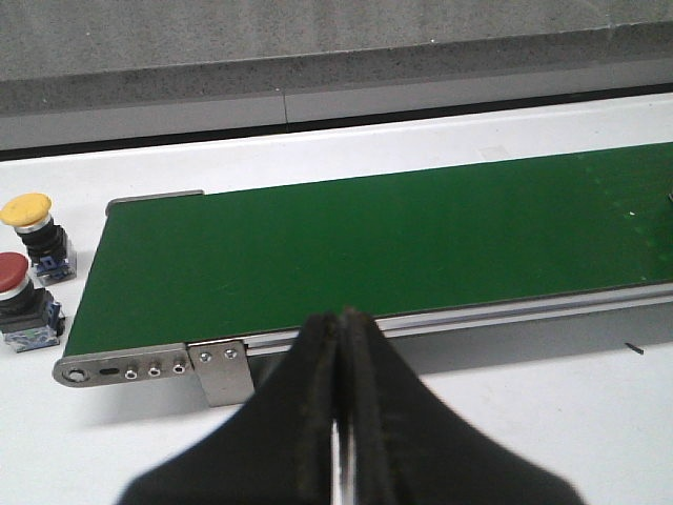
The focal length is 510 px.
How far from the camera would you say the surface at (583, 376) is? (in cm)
The surface at (583, 376) sits about 36.5 centimeters away.
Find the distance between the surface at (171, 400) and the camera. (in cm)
36.7 centimeters from the camera.
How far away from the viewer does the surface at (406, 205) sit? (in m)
Maybe 0.407 meters.
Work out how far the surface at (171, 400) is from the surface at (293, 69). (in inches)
It comes to 14.3 inches.
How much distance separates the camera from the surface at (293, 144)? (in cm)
The depth is 60.4 centimeters.
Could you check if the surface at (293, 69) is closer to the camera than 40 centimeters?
No.
